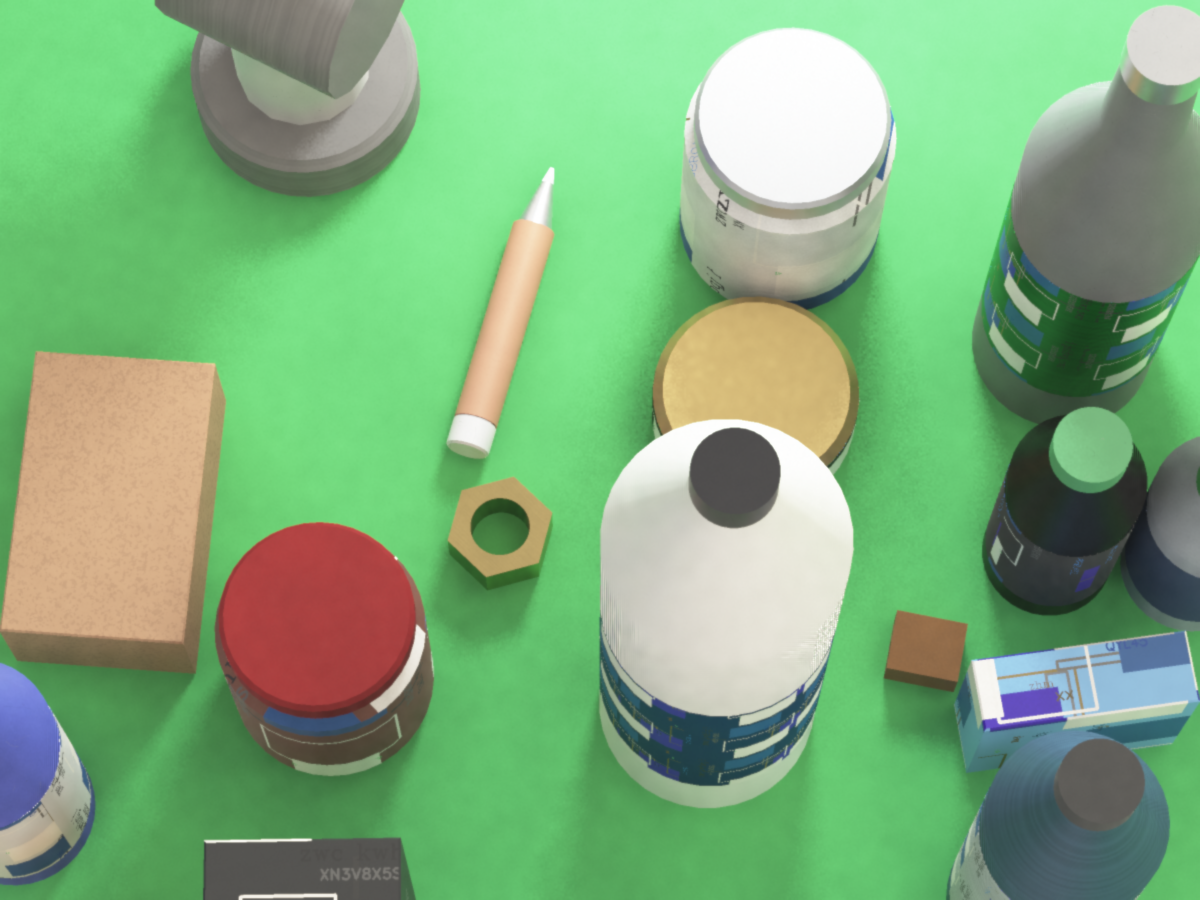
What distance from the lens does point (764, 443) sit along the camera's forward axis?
3.853 ft

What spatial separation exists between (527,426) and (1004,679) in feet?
0.783

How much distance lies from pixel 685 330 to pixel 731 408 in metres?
0.039

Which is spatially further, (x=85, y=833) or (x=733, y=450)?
(x=85, y=833)

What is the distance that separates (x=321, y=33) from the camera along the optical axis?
139.8 cm

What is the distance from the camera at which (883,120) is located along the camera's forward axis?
1421mm

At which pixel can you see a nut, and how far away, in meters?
[500,502], 1.478 meters

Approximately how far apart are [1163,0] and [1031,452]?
0.921 ft

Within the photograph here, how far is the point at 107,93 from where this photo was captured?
1.551 metres

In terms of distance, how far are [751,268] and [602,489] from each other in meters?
0.112

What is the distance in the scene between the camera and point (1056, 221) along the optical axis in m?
1.325

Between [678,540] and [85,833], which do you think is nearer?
[678,540]

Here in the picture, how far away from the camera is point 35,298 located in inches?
59.89

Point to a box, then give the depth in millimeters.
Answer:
(1077, 695), 1393 millimeters

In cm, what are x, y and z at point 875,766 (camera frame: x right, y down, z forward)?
(11.2, 12.9, 145.9)

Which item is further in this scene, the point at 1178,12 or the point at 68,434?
the point at 68,434

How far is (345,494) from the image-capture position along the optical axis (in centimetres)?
149.4

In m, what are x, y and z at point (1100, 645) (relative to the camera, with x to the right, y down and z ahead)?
(0.195, 0.076, 1.399)

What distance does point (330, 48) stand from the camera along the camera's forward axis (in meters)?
1.400
